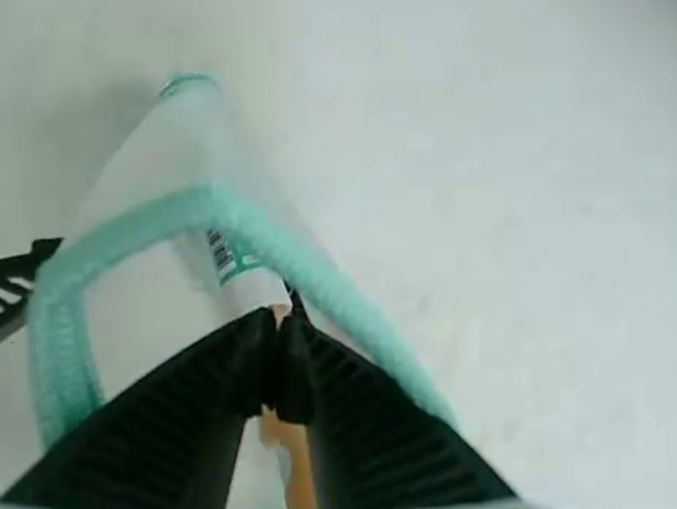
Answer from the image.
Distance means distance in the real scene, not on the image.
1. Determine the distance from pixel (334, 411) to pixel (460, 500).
2.5cm
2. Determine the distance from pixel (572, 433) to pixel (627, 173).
12.8cm
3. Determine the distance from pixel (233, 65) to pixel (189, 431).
23.7cm
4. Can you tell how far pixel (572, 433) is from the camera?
33.3cm
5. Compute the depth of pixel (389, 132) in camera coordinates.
31.2cm
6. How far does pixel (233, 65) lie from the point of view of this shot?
30.3cm
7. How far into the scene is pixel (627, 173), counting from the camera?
33.6cm
